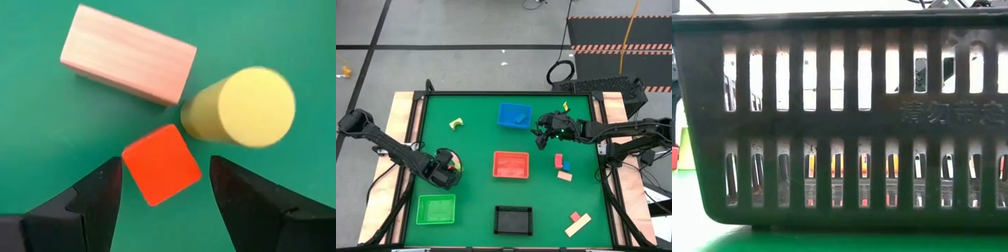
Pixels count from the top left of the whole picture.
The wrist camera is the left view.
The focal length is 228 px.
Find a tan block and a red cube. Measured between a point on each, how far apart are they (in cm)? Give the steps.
Tan block: pixel (127, 63), depth ≈ 10.3 cm
Red cube: pixel (162, 163), depth ≈ 9.8 cm
Offset in the image plane ≈ 4.7 cm
Depth offset = 10.3 − 9.8 = 0.5 cm
Distance = √(offset in the image plane² + depth offset²) = √(4.7² + 0.5²) = 4.7 cm
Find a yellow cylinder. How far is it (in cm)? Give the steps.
Pixel: (241, 106)
Edges: (233, 143), (245, 68)
Span in pixels = √((245 − 233)² + (143 − 68)²) = 76 px
Actual span ≈ 2.6 cm
Depth = focal length × actual span / span in pixels = 228 × 2.6 / 76 = 7.8 cm
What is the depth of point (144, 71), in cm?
10.3
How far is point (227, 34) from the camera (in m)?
0.14
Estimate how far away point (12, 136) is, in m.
0.13
